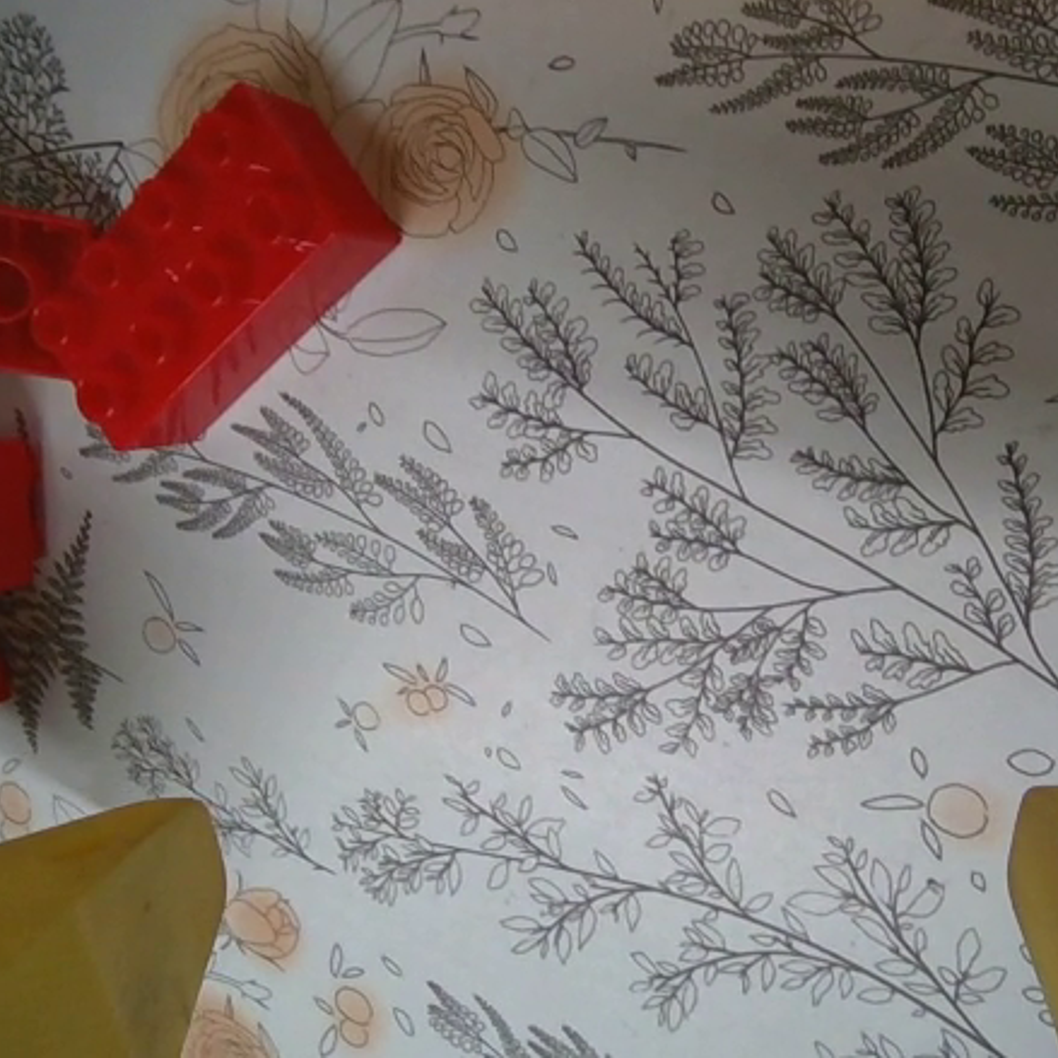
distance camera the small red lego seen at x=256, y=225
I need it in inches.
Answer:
Approx. 5.9 inches
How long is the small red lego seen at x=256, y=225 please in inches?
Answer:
Approx. 2.5 inches
